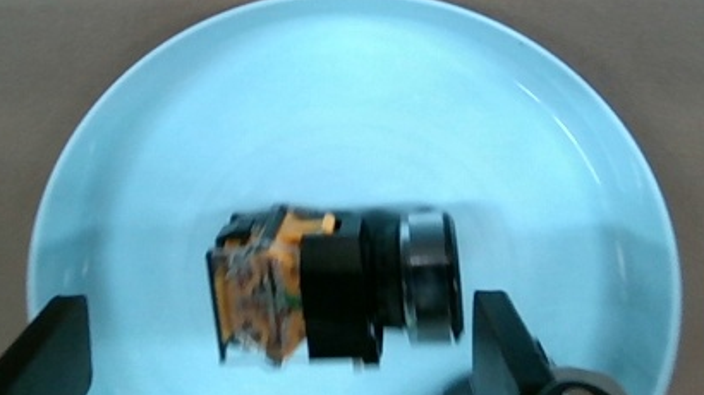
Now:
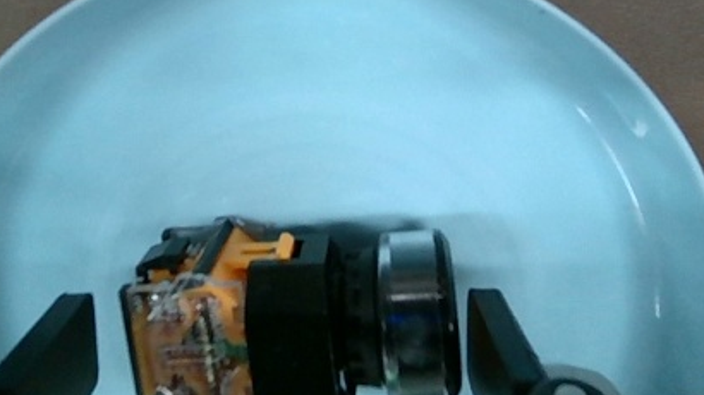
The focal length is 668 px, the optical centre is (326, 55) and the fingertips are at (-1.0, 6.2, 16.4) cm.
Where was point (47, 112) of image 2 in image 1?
[143, 123]
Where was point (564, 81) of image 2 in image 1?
[542, 97]
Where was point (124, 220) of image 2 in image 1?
[200, 207]
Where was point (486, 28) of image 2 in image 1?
[482, 56]
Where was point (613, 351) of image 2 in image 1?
[588, 311]
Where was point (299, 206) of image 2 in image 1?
[338, 195]
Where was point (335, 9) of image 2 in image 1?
[365, 42]
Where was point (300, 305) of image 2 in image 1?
[341, 267]
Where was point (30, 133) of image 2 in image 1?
[130, 140]
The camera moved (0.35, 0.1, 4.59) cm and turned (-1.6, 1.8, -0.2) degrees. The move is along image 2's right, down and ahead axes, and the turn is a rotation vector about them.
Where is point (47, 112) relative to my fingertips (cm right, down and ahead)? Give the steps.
In image 1: (143, 123)
Lens distortion: small
Without the rotation = (143, 123) rotated by (1.6, -1.8, 0.2) degrees = (121, 104)
Disparity in x = 121 − 47 = 74 px
Pixels from centre = 121 − 326 = -205 px
Depth = (focal length × move right − pixels from centre × move ahead) / disparity = (668 × 0.35 − (-205) × 4.59) / 74 = (233.8 − (-940.95)) / 74 = 1174.75 / 74 = 15.9 cm
Right of the camera = (x − centre x) × depth / focal length = (47 − 326) × 15.9 / 668 = -6.6 cm
Down from the camera = (y − centre y) × depth / focal length = (112 − 55) × 15.9 / 668 = 1.4 cm
From the fingertips = (right, down, depth) − fingertips = (-6.6, 1.4, 15.9) − (-1.0, 6.2, 16.4) = (-5.6, -4.8, -0.5) cm
Between the fingers? no
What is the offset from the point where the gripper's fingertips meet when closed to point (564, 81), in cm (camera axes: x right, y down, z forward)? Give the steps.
In image 1: (542, 97)
Lens distortion: small
Without the rotation = (542, 97) rotated by (1.6, -1.8, 0.2) degrees = (519, 79)
Disparity in x = 519 − 564 = -45 px
Pixels from centre = 519 − 326 = 193 px
Depth = (focal length × move right − pixels from centre × move ahead) / disparity = (668 × 0.35 − 193 × 4.59) / (-45) = (233.8 − 885.87) / (-45) = -652.07 / (-45) = 14.5 cm
Right of the camera = (x − centre x) × depth / focal length = (564 − 326) × 14.5 / 668 = 5.2 cm
Down from the camera = (y − centre y) × depth / focal length = (81 − 55) × 14.5 / 668 = 0.6 cm
From the fingertips = (right, down, depth) − fingertips = (5.2, 0.6, 14.5) − (-1.0, 6.2, 16.4) = (6.2, -5.6, -1.9) cm
Between the fingers? no
